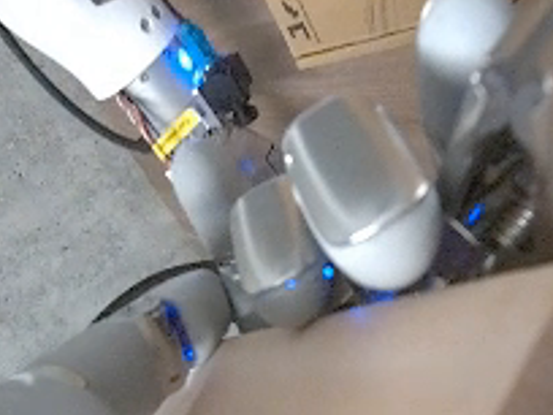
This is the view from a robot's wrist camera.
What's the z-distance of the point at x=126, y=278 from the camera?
936 mm
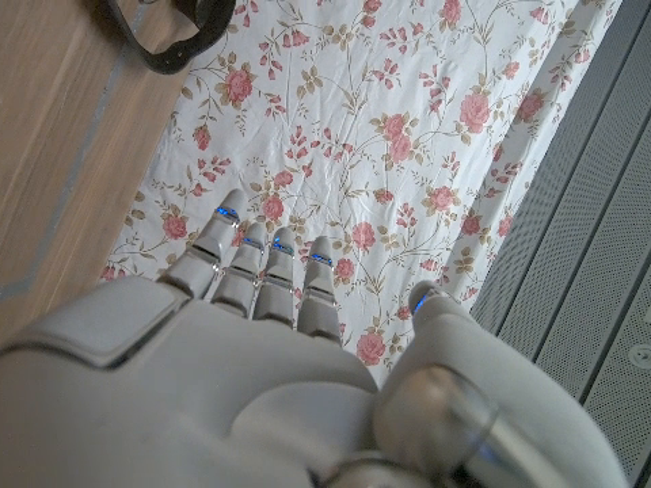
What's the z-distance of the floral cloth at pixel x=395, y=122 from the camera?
742 mm
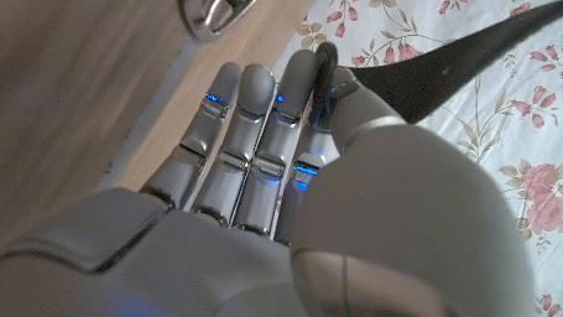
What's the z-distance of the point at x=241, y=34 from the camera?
249 mm
